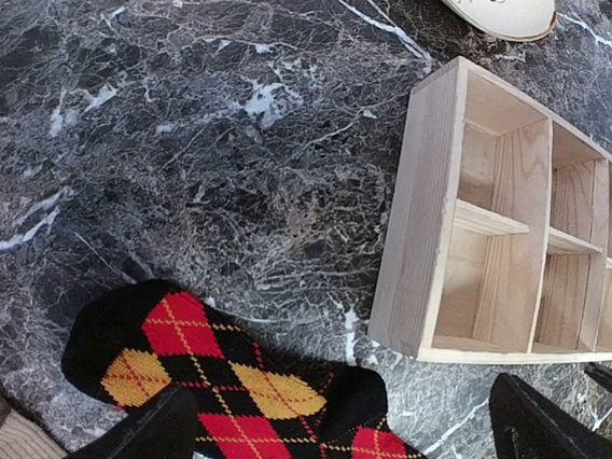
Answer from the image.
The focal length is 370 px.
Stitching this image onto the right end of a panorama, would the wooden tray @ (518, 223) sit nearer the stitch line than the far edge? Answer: no
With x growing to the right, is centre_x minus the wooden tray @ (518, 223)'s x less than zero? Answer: yes
